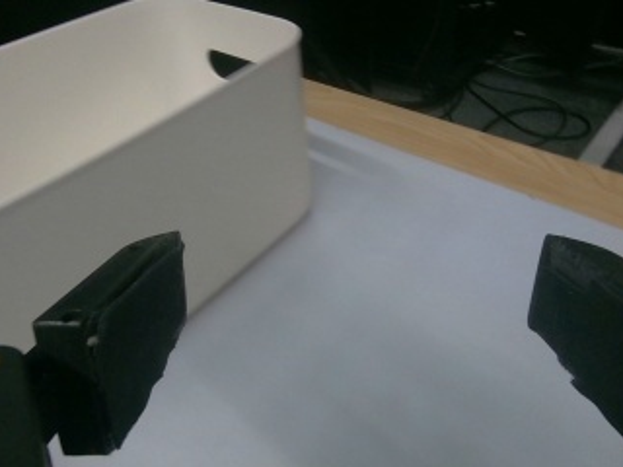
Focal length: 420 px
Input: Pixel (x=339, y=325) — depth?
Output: about 282 mm
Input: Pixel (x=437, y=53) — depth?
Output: about 1439 mm
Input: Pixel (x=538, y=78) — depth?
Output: about 1654 mm
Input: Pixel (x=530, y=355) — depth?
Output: about 255 mm
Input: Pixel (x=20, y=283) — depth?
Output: about 185 mm
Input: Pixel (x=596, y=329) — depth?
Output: about 73 mm
